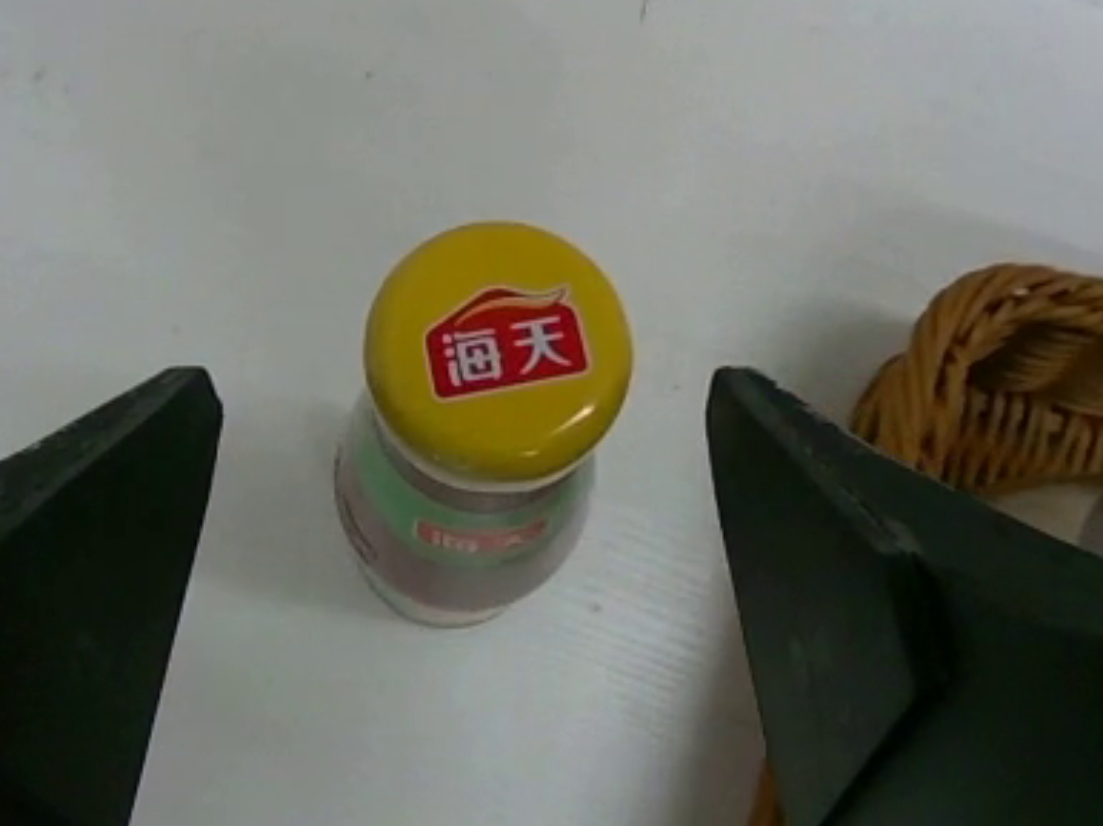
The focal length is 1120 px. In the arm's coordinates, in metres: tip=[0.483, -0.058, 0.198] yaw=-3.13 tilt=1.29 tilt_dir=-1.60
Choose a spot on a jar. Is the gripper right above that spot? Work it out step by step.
Jar: pixel (498, 327)
Spot straight below the gripper: (457, 394)
Offset right in the picture ~ 0.003 m
Offset up in the picture ~ 0.004 m
Picture right, in the arm's axes = (cos(yaw), sin(yaw)) = (cos(-3.13), sin(-3.13)) = (-1.000, -0.012)
Picture up, in the arm's axes = (-sin(yaw), cos(yaw)) = (0.012, -1.000)
Move = offset right * picture right + offset up * picture up = 0.003 * (-1.000, -0.012) + 0.004 * (0.012, -1.000) = (-0.003, -0.004) m
Goal = tip + move = (0.483, -0.058) + (-0.003, -0.004) = (0.480, -0.062) m
Distance to move = sqrt((-0.003)**2 + (-0.004)**2) = 0.005 m
Lined up (within 0.02 m)? 0.005 < 0.02, so yes
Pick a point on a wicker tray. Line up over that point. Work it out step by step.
Wicker tray: pixel (1032, 370)
Spot straight below the gripper: (457, 394)
Offset right in the picture ~ 0.172 m
Offset up in the picture ~ 0.051 m
Picture right, in the arm's axes = (cos(yaw), sin(yaw)) = (cos(-3.13), sin(-3.13)) = (-1.000, -0.012)
Picture up, in the arm's axes = (-sin(yaw), cos(yaw)) = (0.012, -1.000)
Move = offset right * picture right + offset up * picture up = 0.172 * (-1.000, -0.012) + 0.051 * (0.012, -1.000) = (-0.171, -0.053) m
Goal = tip + move = (0.483, -0.058) + (-0.171, -0.053) = (0.312, -0.111) m
Distance to move = sqrt((-0.171)**2 + (-0.053)**2) = 0.179 m
Lined up to begin with (within 0.02 m)? 0.179 >= 0.02, so no
